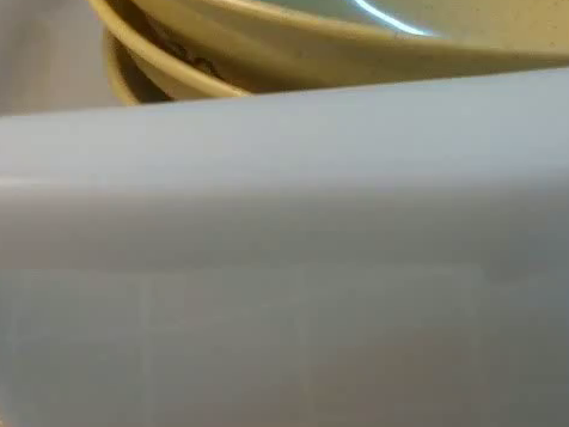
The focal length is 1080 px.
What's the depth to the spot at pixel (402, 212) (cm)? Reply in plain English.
The spot at pixel (402, 212) lies at roughly 15.7 centimetres from the camera.

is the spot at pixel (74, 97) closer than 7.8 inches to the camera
No

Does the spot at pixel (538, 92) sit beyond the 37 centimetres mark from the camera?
No

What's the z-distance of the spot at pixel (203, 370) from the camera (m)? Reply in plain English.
The estimated depth of the spot at pixel (203, 370) from the camera is 0.214 metres.

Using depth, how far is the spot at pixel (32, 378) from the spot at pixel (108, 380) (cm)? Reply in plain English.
The segment joining the spot at pixel (32, 378) and the spot at pixel (108, 380) has a length of 1.5 centimetres.

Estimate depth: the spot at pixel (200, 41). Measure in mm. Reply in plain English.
Along the camera's viewing axis, the spot at pixel (200, 41) is 229 millimetres out.

